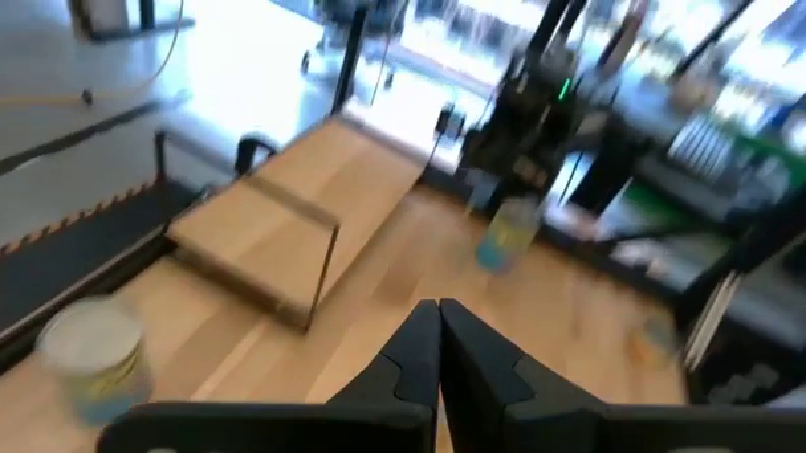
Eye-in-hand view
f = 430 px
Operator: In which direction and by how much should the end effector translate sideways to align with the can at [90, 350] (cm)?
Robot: Best guess: 24.5 centimetres left.
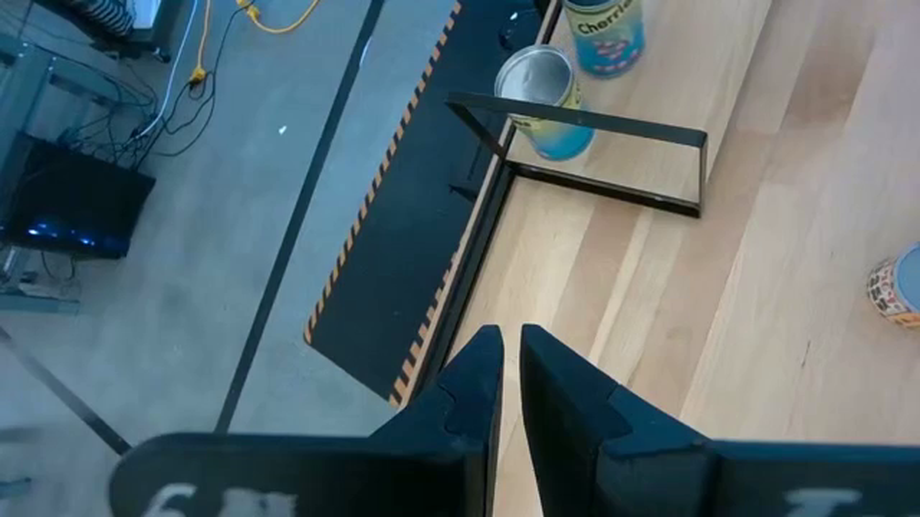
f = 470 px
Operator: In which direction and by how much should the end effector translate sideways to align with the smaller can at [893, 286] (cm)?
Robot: Best guess: 30.2 centimetres right.
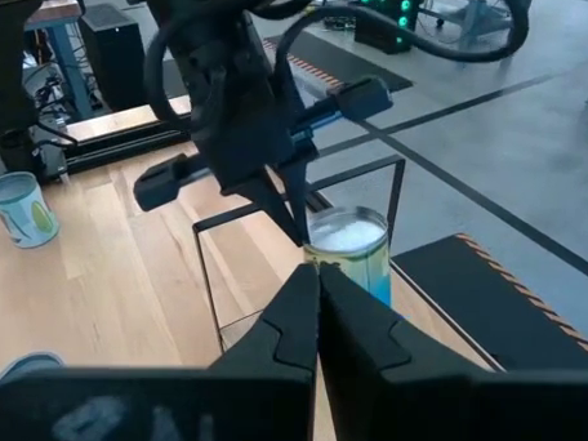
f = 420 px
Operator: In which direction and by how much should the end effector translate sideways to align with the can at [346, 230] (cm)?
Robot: Best guess: 4.7 centimetres right.
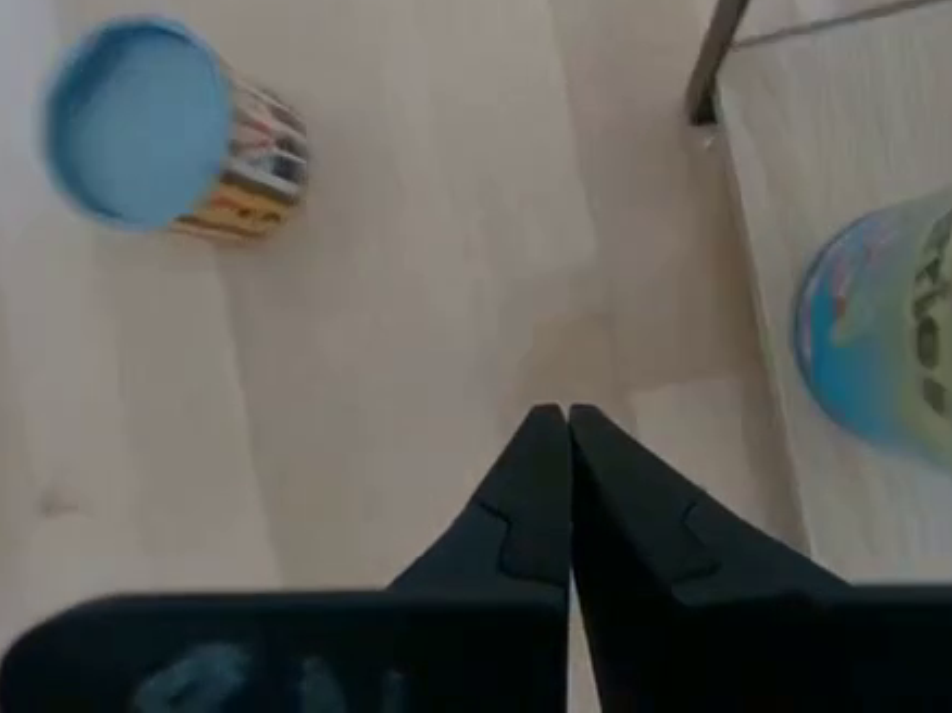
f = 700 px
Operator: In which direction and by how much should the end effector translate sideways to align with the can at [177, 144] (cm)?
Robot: Best guess: 10.9 centimetres left.
